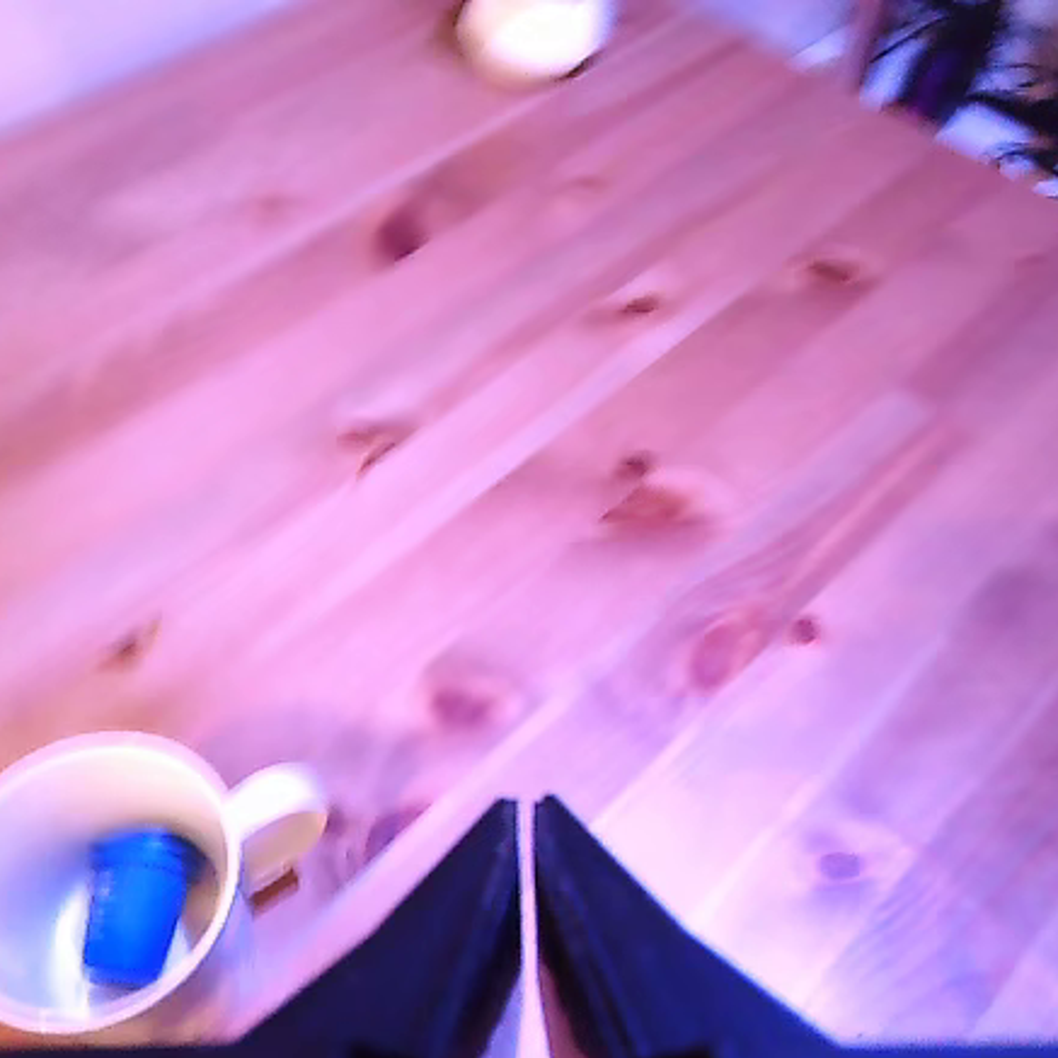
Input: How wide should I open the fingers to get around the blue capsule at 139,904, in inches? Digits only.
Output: 1.2
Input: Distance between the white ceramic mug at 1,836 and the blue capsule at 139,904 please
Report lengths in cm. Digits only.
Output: 4.8
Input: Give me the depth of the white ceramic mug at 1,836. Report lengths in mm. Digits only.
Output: 325
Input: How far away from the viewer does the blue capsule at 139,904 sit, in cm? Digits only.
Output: 34.6
